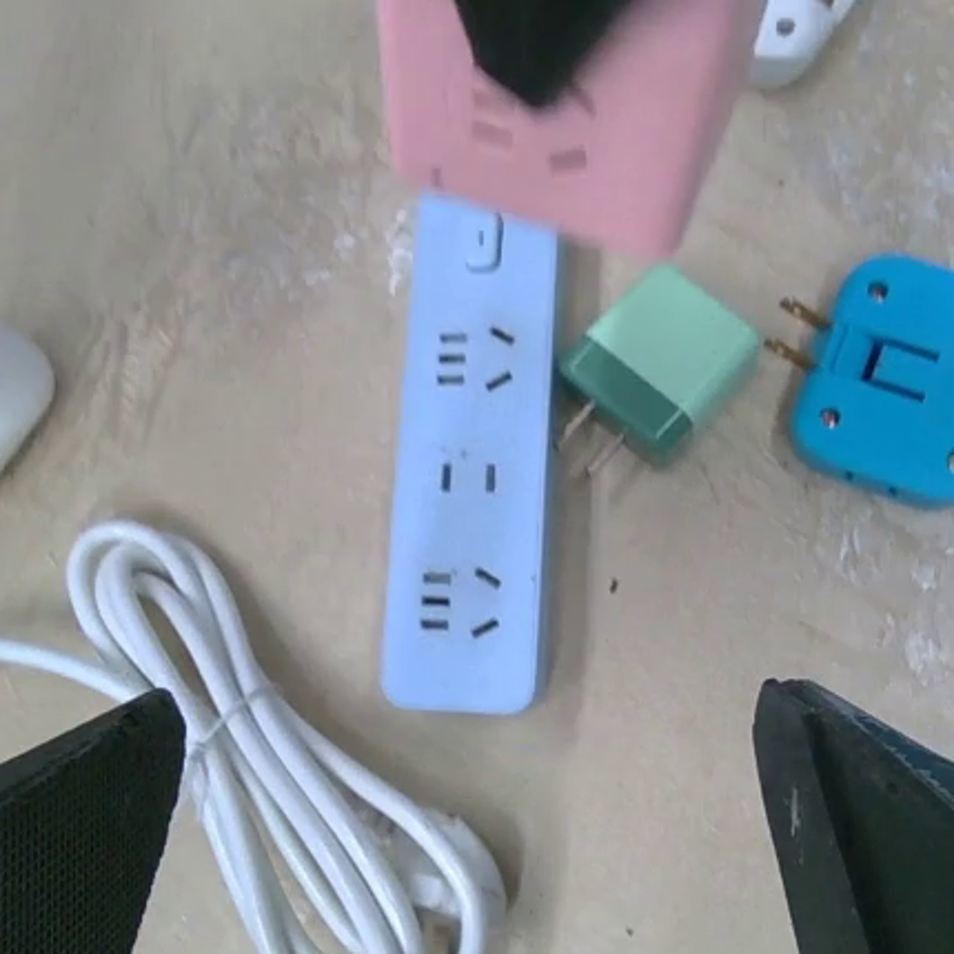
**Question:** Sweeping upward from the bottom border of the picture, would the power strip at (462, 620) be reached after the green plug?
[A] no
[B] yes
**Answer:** [A]

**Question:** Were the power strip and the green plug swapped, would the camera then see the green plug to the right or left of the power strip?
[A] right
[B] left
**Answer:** [B]

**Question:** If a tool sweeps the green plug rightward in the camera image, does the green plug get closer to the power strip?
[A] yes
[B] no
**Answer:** [B]

